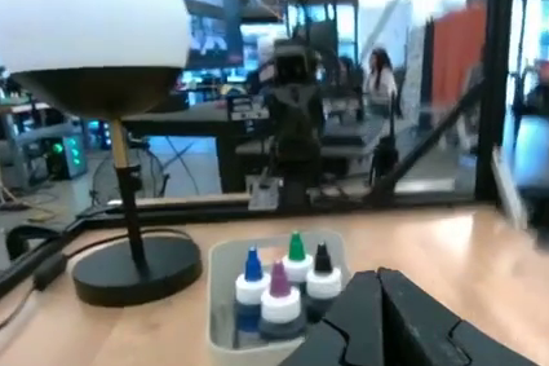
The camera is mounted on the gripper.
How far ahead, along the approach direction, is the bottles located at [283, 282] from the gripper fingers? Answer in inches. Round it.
The bottles located at [283, 282] is 6 inches ahead.
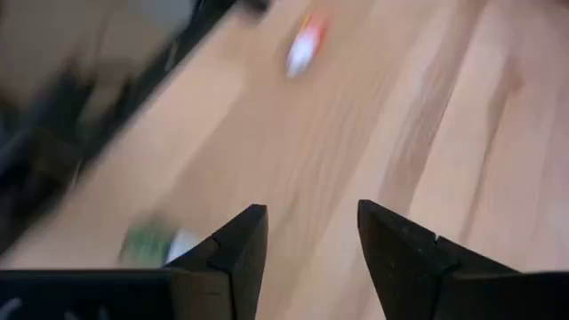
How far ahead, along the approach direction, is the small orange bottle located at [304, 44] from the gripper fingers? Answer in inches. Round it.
The small orange bottle located at [304, 44] is 5 inches ahead.
